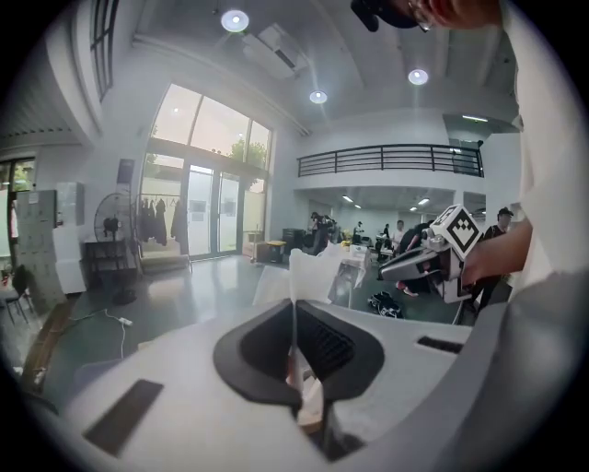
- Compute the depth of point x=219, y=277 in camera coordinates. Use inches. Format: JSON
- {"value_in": 97.3}
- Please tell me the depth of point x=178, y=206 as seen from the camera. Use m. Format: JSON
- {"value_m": 2.486}
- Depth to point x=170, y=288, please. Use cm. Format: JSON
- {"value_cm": 172.6}
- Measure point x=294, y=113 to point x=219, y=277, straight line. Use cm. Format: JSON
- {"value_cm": 595.0}
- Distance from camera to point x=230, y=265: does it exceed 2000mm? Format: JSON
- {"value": true}
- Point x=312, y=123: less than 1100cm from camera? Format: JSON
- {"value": true}
